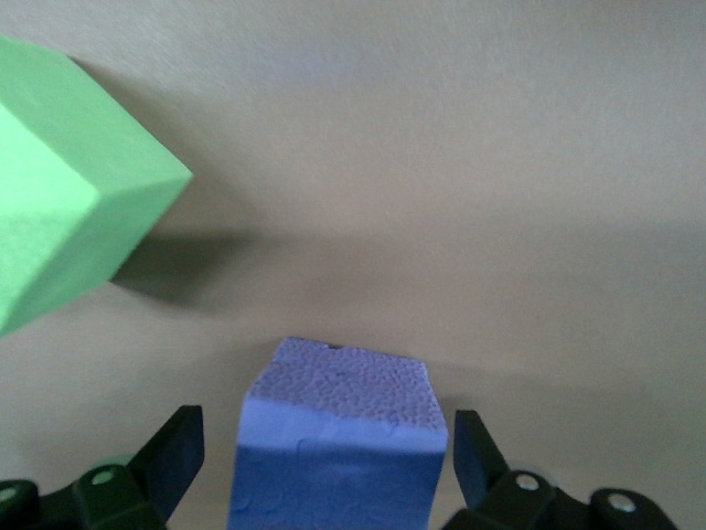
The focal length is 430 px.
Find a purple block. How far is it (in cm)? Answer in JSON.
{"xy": [344, 436], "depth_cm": 12.0}
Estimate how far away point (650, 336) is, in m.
0.170
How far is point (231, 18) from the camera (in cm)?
14.5
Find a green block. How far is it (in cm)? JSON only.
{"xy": [89, 181], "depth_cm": 10.3}
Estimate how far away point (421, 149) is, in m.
0.154
